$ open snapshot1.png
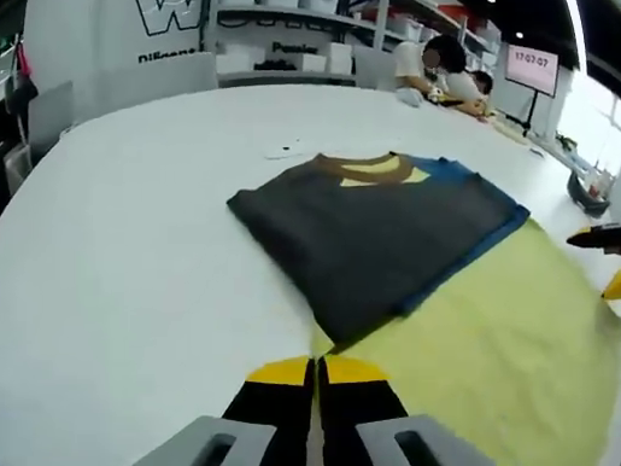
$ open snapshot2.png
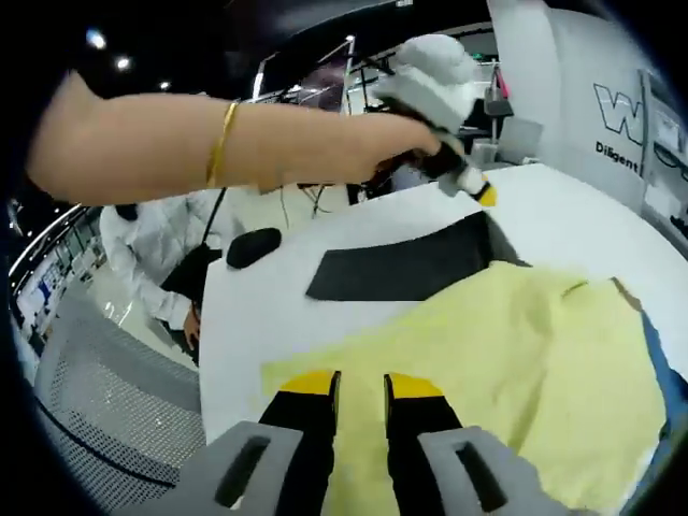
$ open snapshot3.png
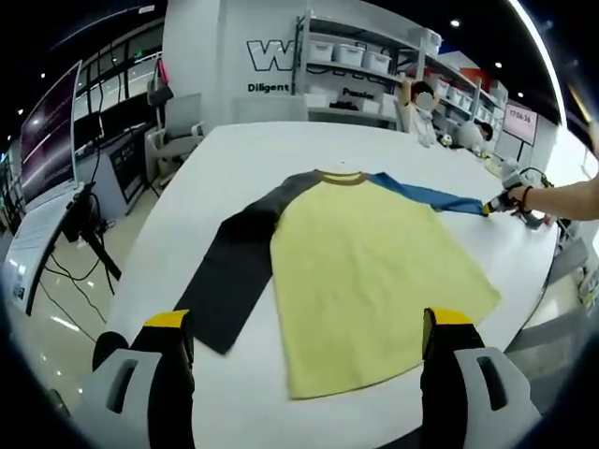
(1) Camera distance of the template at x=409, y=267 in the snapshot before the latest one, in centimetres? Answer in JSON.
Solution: {"answer_cm": 26.1}
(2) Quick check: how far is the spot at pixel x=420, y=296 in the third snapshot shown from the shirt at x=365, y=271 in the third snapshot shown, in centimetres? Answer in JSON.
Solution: {"answer_cm": 9.0}
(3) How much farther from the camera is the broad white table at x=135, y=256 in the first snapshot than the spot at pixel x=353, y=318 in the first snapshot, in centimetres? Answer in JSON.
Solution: {"answer_cm": 2.3}
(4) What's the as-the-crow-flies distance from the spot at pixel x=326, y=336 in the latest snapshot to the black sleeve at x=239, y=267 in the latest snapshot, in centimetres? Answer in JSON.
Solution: {"answer_cm": 14.3}
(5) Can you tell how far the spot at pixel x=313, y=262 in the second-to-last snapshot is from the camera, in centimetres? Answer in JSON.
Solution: {"answer_cm": 30.0}
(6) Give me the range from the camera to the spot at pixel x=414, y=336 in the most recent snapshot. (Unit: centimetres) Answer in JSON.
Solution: {"answer_cm": 18.5}
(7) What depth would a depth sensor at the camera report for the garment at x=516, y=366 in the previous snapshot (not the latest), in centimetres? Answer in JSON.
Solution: {"answer_cm": 14.2}
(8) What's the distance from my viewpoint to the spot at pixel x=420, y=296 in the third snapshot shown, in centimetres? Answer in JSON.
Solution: {"answer_cm": 22.8}
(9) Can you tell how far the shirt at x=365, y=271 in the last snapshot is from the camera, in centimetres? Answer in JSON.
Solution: {"answer_cm": 26.0}
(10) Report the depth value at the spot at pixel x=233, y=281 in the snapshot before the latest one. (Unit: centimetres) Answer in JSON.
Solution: {"answer_cm": 29.9}
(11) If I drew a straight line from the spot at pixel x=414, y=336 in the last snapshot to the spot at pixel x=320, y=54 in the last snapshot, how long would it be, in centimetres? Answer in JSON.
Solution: {"answer_cm": 234.2}
